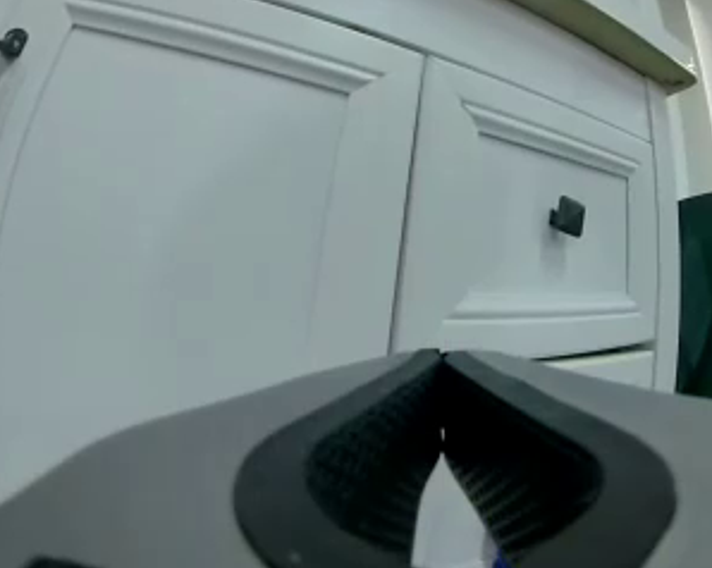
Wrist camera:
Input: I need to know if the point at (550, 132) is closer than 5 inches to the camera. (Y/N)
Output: N
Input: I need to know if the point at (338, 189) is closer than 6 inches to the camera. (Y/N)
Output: N
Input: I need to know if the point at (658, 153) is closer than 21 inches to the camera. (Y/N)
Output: Y
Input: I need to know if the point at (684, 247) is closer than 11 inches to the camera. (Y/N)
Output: N
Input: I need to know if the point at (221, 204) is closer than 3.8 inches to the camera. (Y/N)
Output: N
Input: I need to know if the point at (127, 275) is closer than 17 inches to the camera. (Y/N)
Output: Y
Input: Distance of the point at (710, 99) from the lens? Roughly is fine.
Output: The point at (710, 99) sits about 54 inches away.
